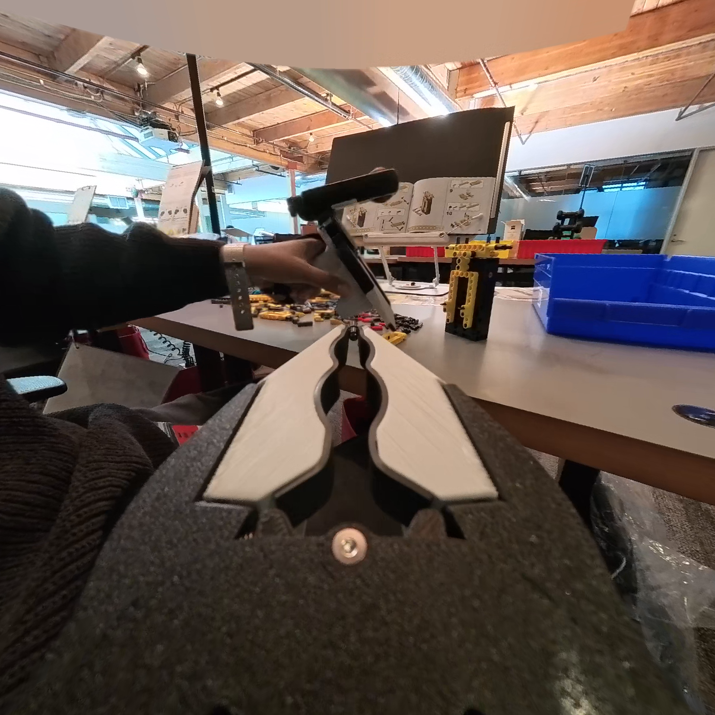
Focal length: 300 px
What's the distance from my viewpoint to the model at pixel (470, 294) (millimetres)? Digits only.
382
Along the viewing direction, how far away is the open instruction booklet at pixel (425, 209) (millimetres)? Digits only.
707
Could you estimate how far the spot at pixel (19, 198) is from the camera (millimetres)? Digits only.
290
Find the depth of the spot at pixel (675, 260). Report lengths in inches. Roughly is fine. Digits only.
20
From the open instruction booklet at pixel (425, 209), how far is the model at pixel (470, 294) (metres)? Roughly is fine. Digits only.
0.42
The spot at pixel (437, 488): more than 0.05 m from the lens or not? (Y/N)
Y
